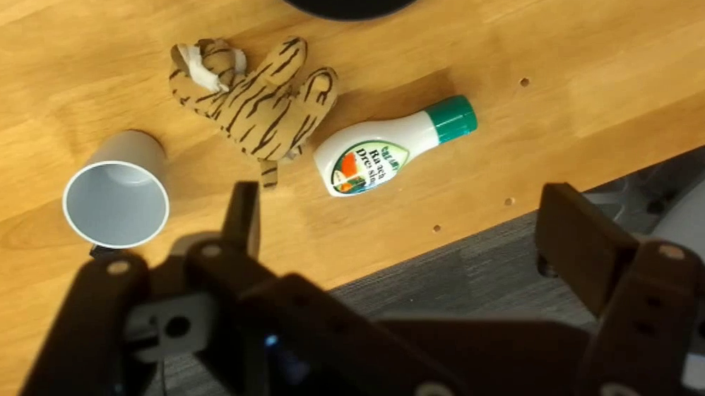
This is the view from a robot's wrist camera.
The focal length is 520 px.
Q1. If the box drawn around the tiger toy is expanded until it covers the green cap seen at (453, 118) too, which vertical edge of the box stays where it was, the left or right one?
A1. Left

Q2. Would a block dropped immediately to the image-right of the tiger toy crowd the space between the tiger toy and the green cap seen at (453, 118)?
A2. Yes

